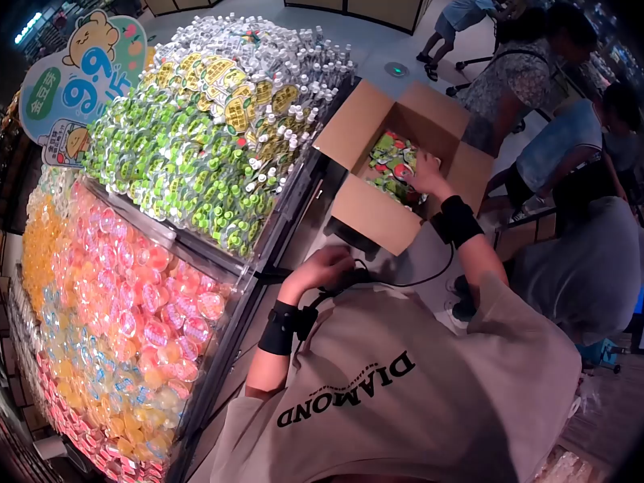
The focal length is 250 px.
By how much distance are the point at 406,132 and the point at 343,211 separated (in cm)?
40.9

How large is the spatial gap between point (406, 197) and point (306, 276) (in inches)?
18.11

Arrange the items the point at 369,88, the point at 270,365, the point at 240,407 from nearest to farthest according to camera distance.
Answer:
1. the point at 240,407
2. the point at 270,365
3. the point at 369,88

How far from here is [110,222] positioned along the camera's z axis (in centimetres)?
50.7

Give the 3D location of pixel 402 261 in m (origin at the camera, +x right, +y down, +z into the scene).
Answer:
(0.532, 0.134, 1.577)

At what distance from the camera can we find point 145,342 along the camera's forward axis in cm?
52.7

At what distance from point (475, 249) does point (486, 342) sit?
25.7cm

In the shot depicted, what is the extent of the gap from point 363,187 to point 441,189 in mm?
212

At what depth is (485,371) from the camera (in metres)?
0.159

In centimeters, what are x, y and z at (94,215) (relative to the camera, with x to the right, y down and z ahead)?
(-68.6, -8.1, 50.8)

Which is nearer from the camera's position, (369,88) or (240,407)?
(240,407)

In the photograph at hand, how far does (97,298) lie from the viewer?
1.608 ft

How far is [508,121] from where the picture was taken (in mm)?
748

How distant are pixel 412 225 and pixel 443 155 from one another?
1.240 ft

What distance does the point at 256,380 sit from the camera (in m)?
0.412

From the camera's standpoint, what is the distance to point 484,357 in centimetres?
17.2

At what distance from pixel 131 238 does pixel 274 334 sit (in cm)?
50.5

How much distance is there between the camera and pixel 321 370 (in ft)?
1.047

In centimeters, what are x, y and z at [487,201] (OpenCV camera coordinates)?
(121.0, -29.2, 149.9)

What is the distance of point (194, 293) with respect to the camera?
0.560 metres

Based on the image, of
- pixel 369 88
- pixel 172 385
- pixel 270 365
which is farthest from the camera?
pixel 369 88

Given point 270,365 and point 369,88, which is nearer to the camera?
point 270,365
